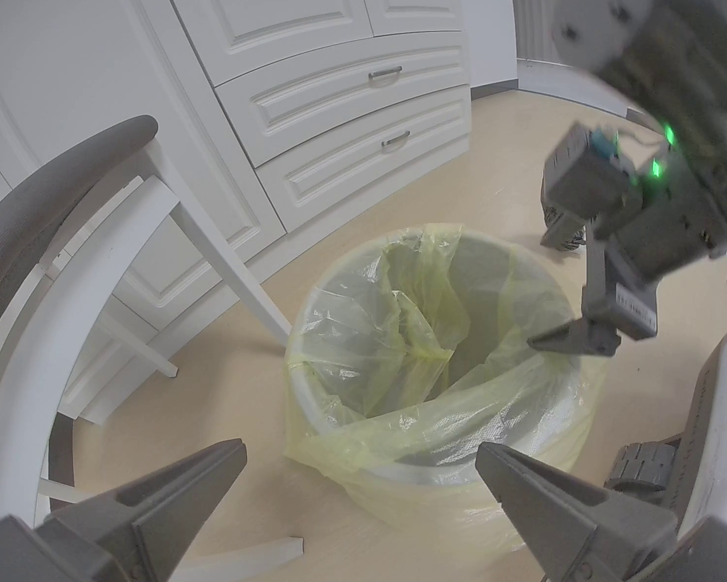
**Question:** Which one is deeper in the image, the spot at pixel 174,352 or the spot at pixel 259,130?
**Answer:** The spot at pixel 174,352

**Question:** Quick one: depth of the spot at pixel 147,467? No need to be exact. Spell it out.
**Answer:** Three hundred sixty-seven millimetres

**Question:** How far from the camera would you say the spot at pixel 264,529 is? No need to be exact. Spell it out.
**Answer:** Two hundred seventy-six millimetres

**Question:** Who is nearer to the camera, the spot at pixel 294,546 or the spot at pixel 357,230?
**Answer:** The spot at pixel 294,546

